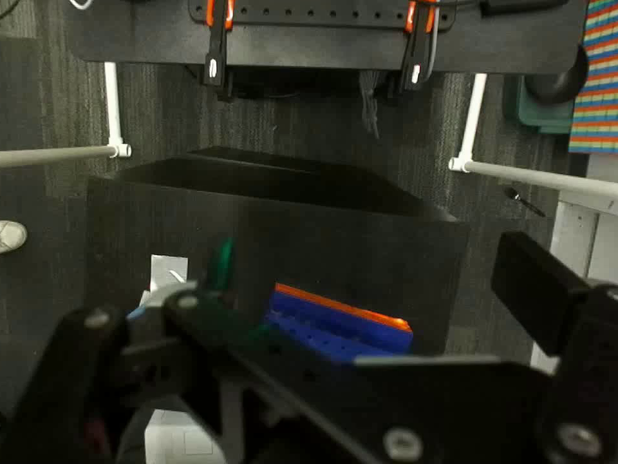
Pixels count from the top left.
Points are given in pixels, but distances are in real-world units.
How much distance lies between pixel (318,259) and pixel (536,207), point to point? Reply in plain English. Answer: Between pixel (318,259) and pixel (536,207), the distance is 118 centimeters.
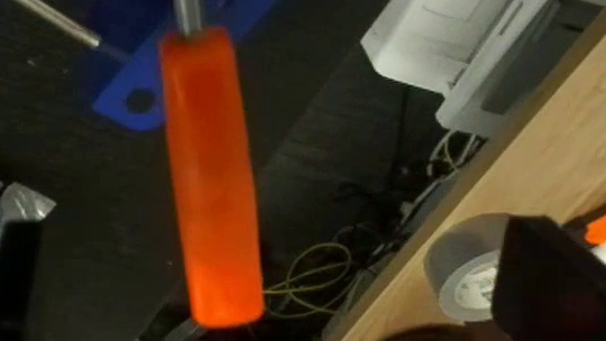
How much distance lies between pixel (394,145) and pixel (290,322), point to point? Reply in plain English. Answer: Between pixel (394,145) and pixel (290,322), the distance is 56 centimeters.
